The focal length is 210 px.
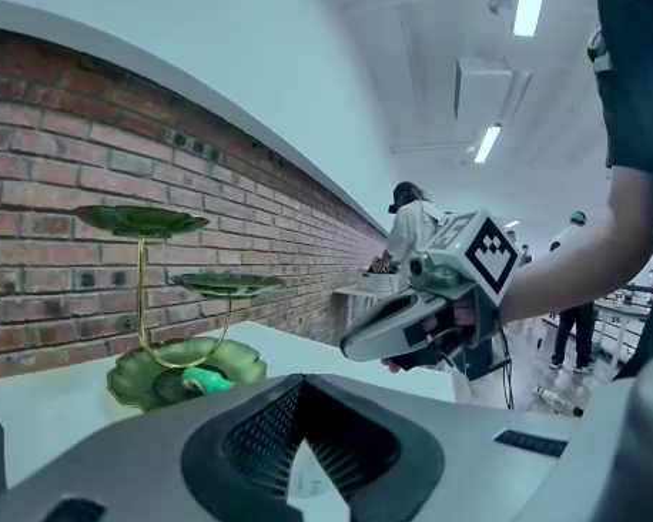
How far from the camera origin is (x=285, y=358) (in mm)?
442

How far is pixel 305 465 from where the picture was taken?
7.18 inches

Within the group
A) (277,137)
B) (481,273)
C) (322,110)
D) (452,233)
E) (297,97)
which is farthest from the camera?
(322,110)

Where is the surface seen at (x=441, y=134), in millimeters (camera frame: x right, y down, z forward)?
(1907, -2057, 3112)

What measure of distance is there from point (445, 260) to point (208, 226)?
67.5cm

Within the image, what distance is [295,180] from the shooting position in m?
1.101

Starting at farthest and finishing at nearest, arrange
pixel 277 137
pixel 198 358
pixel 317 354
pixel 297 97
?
pixel 297 97, pixel 277 137, pixel 317 354, pixel 198 358

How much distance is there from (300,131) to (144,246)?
0.759m

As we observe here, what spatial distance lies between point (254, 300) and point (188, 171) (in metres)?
0.551

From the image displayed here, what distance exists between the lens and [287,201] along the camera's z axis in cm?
104.8

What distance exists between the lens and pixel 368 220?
2.382 m

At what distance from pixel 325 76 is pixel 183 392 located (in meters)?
1.585

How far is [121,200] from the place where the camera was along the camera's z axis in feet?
1.253

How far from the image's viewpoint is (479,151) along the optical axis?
3084 mm

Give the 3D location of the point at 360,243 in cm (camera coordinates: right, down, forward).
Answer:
(36.0, -19.1, 230.8)

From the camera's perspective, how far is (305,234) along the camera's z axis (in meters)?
1.241

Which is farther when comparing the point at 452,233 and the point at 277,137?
the point at 277,137

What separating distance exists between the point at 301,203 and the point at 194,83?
0.803m

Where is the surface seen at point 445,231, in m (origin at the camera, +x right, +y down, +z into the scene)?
(0.132, -0.033, 0.227)

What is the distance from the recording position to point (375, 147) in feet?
7.391

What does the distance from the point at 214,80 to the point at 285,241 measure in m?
0.740

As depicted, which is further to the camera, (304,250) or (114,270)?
(304,250)

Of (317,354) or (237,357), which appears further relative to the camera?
(317,354)
